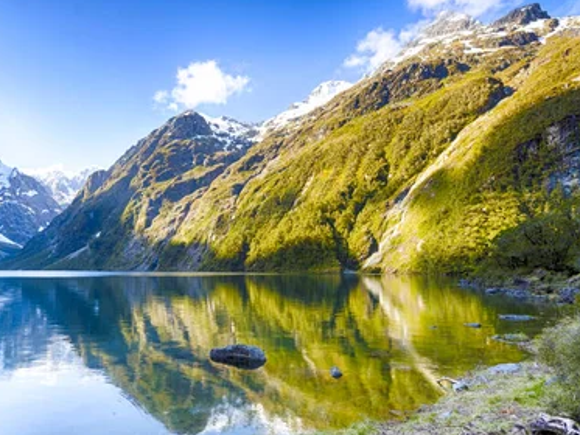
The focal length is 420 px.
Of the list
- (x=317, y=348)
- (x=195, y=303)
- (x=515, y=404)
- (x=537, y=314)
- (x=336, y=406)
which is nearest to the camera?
(x=515, y=404)

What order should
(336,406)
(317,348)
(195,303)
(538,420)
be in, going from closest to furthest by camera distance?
(538,420)
(336,406)
(317,348)
(195,303)

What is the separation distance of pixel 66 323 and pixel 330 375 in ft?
123

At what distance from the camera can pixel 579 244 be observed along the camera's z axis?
7033 cm

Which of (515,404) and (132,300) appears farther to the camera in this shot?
(132,300)

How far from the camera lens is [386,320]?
155ft

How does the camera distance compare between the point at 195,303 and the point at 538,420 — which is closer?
the point at 538,420

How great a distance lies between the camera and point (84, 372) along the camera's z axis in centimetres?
2721

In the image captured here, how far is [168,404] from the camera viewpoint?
2083 centimetres

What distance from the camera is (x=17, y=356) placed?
31.6 m

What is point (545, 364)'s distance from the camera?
71.7ft

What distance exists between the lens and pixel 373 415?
62.9 feet

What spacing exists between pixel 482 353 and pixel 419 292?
5118 cm

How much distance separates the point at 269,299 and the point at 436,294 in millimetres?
29328

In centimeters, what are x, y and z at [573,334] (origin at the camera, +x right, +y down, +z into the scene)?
(823, 356, 1345)

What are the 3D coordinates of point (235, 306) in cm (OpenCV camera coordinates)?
(-852, 1376, 6229)

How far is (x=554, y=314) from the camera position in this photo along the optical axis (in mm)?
48733

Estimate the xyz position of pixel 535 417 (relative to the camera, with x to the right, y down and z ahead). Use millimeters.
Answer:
(7592, 6354, 13910)

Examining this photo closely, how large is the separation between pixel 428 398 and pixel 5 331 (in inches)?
1729

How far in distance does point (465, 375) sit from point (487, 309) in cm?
3332

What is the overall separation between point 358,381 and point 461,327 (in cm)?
2211

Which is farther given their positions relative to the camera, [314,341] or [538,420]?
[314,341]

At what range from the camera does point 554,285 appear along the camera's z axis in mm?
72567
